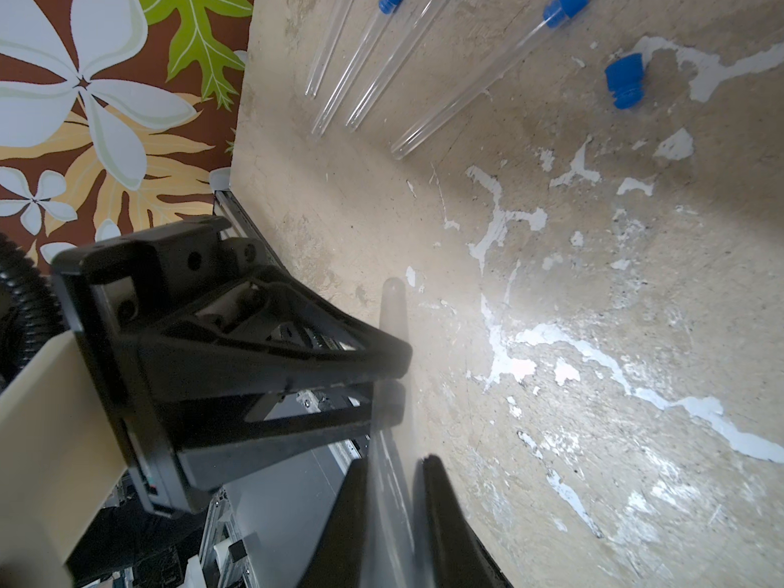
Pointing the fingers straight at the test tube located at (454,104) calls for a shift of 5 centimetres to the right and 9 centimetres up.
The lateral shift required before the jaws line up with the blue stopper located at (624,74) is 12 centimetres to the right.
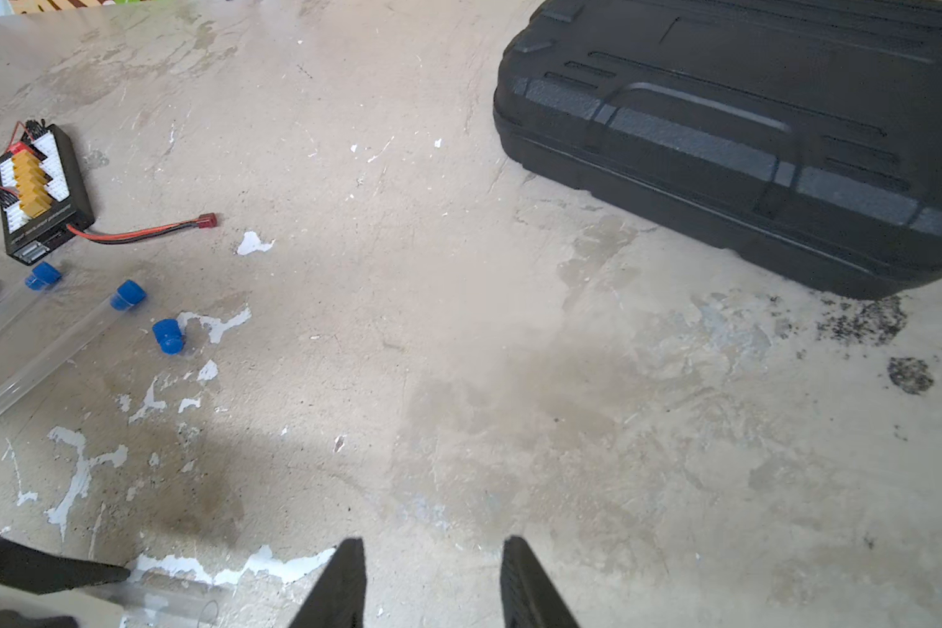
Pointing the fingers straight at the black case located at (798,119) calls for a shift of 17 centimetres to the right and 8 centimetres up.
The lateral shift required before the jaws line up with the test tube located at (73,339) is 28 centimetres to the left.
